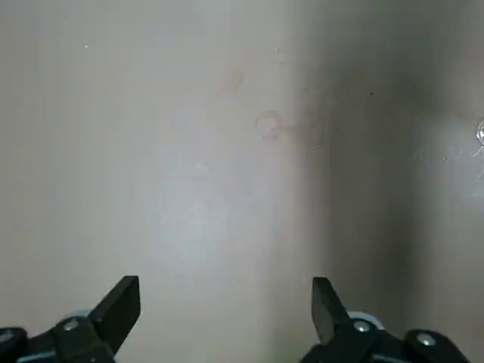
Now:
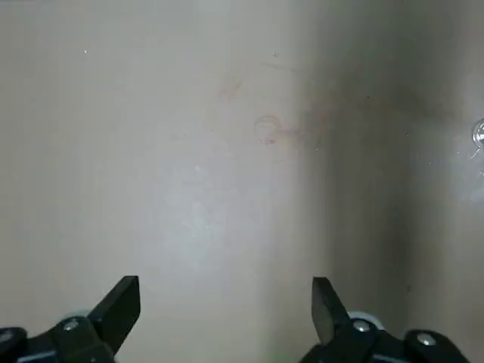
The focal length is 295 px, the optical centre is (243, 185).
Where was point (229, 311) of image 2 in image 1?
[230, 309]
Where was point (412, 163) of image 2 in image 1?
[414, 161]
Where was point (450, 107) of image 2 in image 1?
[453, 103]
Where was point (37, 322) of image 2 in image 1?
[37, 322]
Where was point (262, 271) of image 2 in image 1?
[263, 269]
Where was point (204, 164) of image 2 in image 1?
[205, 161]
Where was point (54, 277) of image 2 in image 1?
[54, 275]
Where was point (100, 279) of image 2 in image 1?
[100, 277]
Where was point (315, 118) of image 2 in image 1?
[317, 115]
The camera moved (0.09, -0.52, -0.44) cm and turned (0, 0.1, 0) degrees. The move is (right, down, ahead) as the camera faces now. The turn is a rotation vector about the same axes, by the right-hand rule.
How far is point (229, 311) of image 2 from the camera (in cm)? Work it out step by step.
Match in image 1: (230, 309)
Lens distortion: small
Corrected for the turn = (230, 309) rotated by (0, -0.1, 0) degrees = (229, 309)
Shift in y = 309 - 311 = -2 px, too small to triangulate
Depth by eye ≈ 63.5 cm
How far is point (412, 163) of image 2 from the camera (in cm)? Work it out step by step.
Match in image 1: (414, 161)
Lens distortion: small
Corrected for the turn = (414, 161) rotated by (0, -0.1, 0) degrees = (413, 161)
Shift in y = 161 - 163 = -2 px, too small to triangulate
Depth by eye ≈ 56.8 cm
